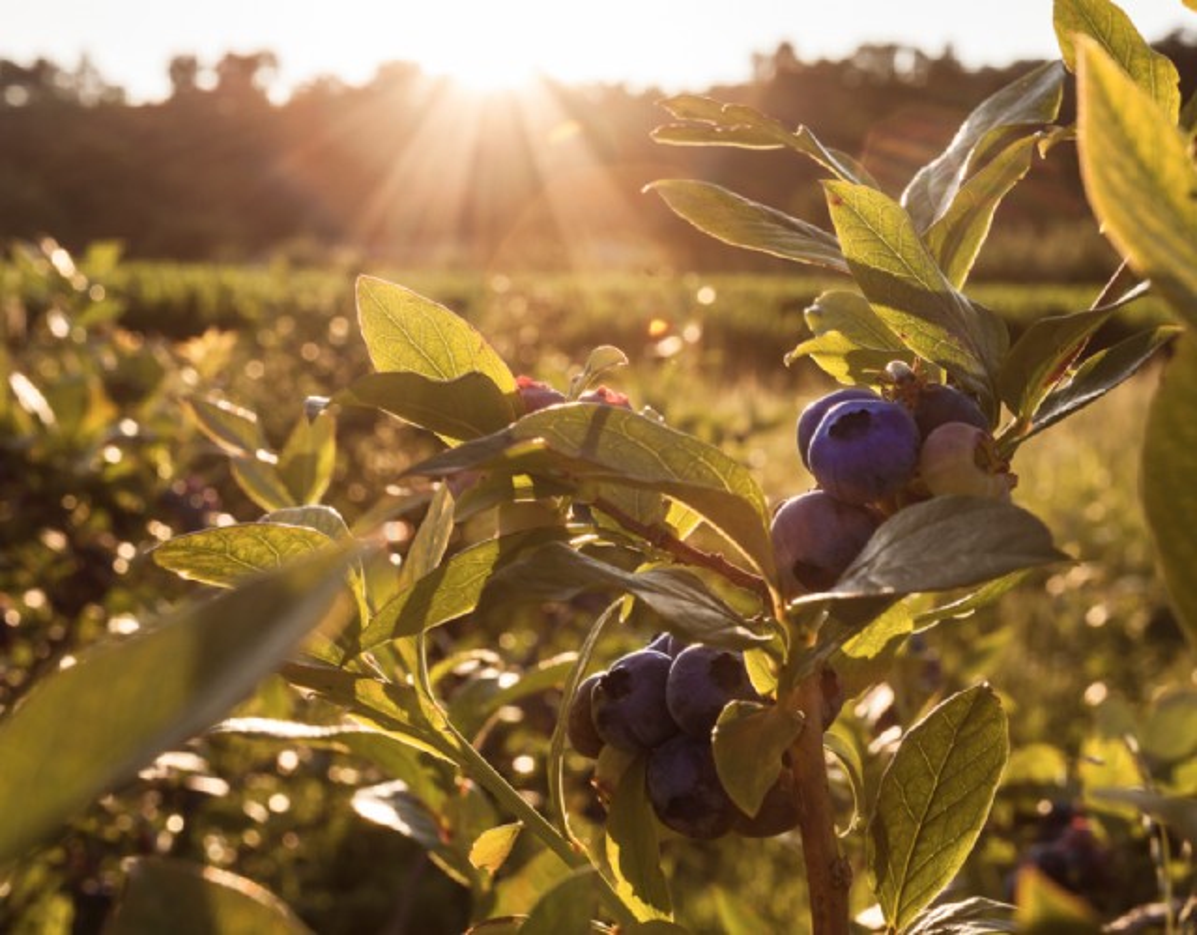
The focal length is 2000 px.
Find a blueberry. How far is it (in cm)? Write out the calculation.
Position in the image: (818, 539)
Endpoints: (780, 575), (853, 503)
Span in pixels = √((853 − 780)² + (575 − 503)²) = 103 px
True span ≈ 1.4 cm
Distance from the camera = focal length × true span ÷ span in pixels = 2000 × 1.4 ÷ 103 = 27.2 cm
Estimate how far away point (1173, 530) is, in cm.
20.5
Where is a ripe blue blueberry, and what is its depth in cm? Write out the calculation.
Position in the image: (865, 449)
Endpoints: (816, 475), (915, 425)
Span in pixels = √((915 − 816)² + (475 − 425)²) = 111 px
True span ≈ 1.6 cm
Distance from the camera = focal length × true span ÷ span in pixels = 2000 × 1.6 ÷ 111 = 28.8 cm
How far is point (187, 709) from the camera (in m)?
0.183
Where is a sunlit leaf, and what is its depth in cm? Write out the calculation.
Position in the image: (915, 288)
Endpoints: (827, 182), (994, 395)
Span in pixels = √((994 − 827)² + (395 − 182)²) = 271 px
True span ≈ 4.0 cm
Distance from the camera = focal length × true span ÷ span in pixels = 2000 × 4.0 ÷ 271 = 29.5 cm
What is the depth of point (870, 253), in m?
0.294
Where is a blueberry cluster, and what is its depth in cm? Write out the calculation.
Position in the image: (878, 470)
Endpoints: (775, 548), (971, 397)
Span in pixels = √((971 − 775)² + (548 − 397)²) = 247 px
True span ≈ 3.6 cm
Distance from the camera = focal length × true span ÷ span in pixels = 2000 × 3.6 ÷ 247 = 29.1 cm
